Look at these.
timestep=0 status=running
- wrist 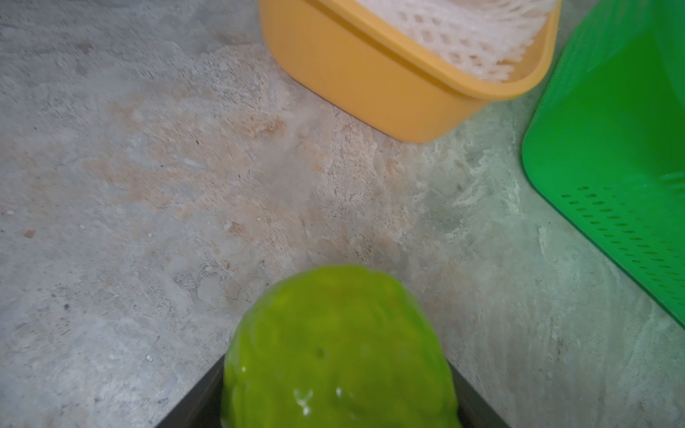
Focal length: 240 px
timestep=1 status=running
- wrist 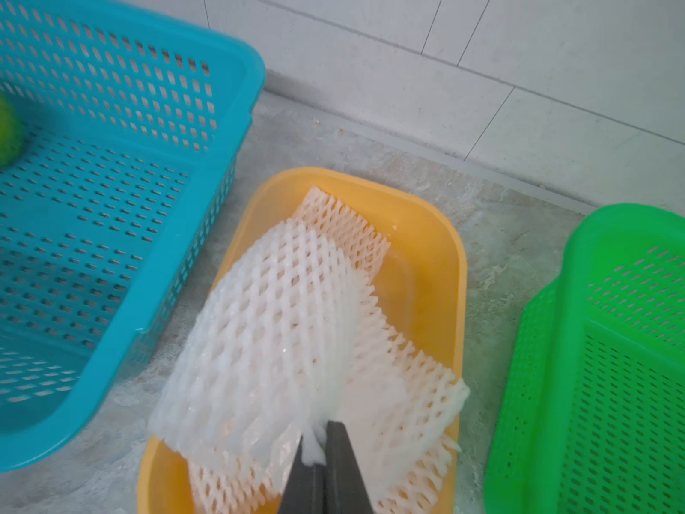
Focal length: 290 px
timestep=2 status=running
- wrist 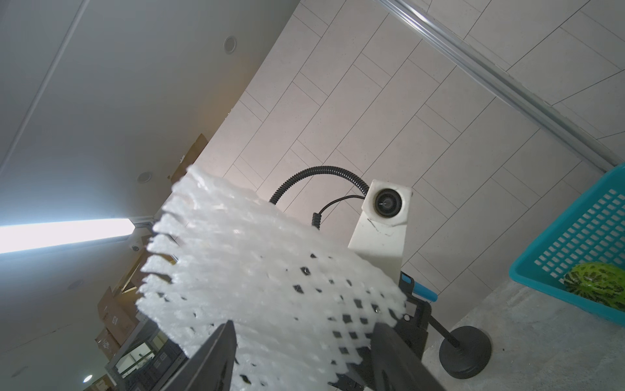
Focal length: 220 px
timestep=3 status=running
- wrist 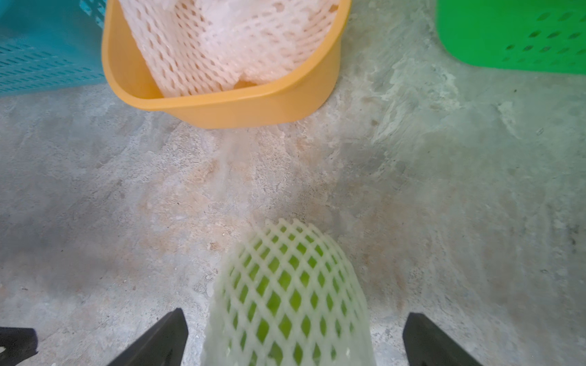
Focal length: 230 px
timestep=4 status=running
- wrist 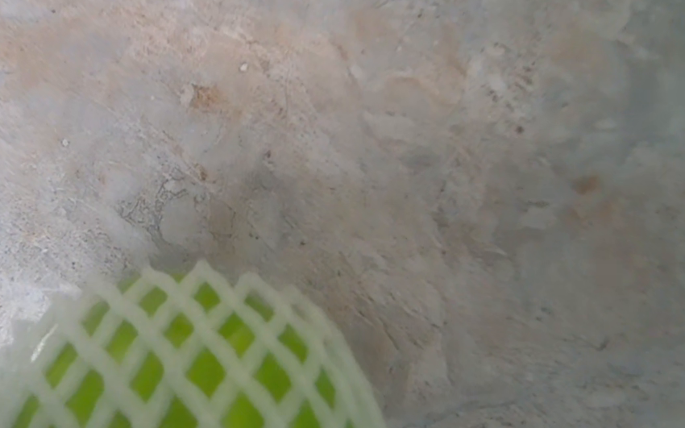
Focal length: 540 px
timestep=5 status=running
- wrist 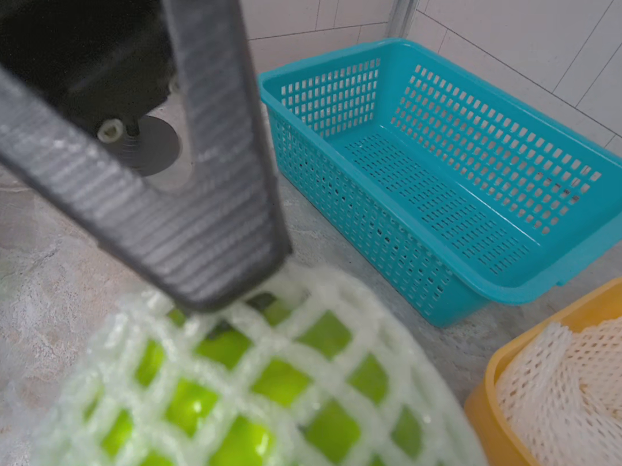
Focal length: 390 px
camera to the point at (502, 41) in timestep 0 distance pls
4.8 in
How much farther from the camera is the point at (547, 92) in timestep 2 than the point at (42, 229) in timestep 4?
14.8 in
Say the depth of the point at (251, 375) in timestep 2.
4.7 in
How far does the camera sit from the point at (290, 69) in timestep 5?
19.2 in
